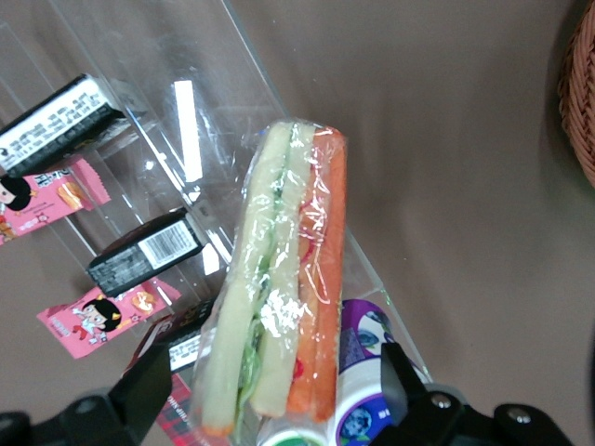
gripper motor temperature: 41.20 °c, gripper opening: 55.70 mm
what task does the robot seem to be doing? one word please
picking

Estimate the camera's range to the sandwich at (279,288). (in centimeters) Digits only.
14.2

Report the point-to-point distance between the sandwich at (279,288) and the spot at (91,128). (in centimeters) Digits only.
15.3

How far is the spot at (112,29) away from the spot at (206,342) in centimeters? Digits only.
30.8

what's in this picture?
a clear plastic-wrapped pack with pale green and orange strips sits in front of a gripper, over a clear plastic holder with small pink and black packets and some purple-labelled containers, with part of a woven basket at the right edge.

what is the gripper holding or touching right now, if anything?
it looks like it's holding the clear-wrapped pack with pale green and orange strips between its black jaws.

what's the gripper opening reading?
the gripper opening reads 55.70 mm.

